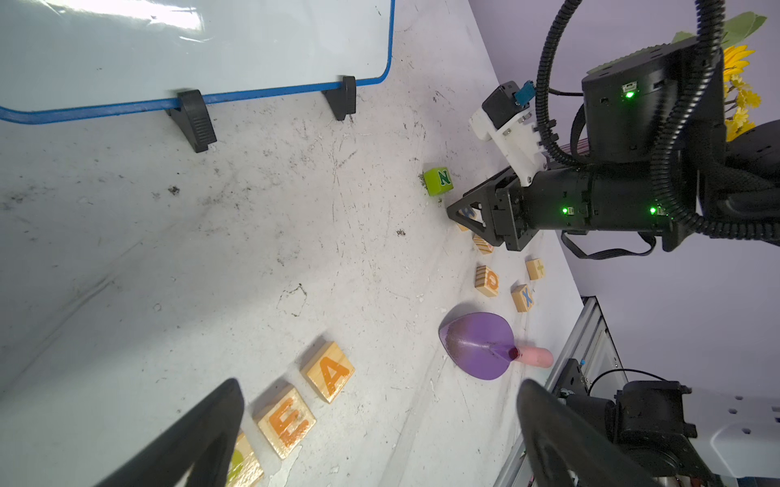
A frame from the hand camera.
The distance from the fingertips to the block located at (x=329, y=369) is 13 centimetres.
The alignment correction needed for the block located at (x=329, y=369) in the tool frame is 4 centimetres to the left and 9 centimetres down.
